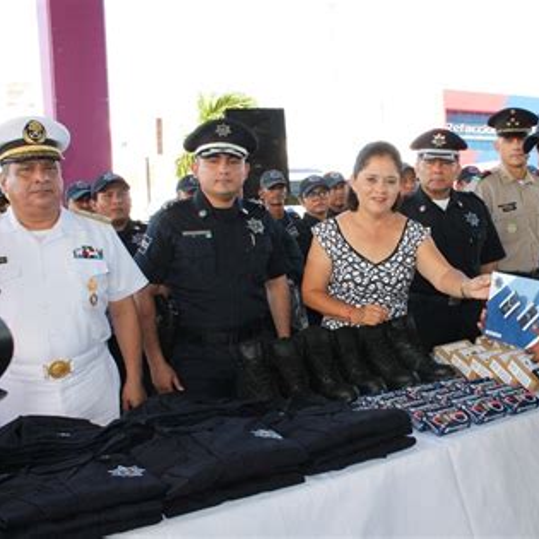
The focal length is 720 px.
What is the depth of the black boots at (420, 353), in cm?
254.3
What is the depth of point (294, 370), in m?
2.338
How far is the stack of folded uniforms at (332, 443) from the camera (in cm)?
177.5
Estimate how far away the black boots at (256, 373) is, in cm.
230.7
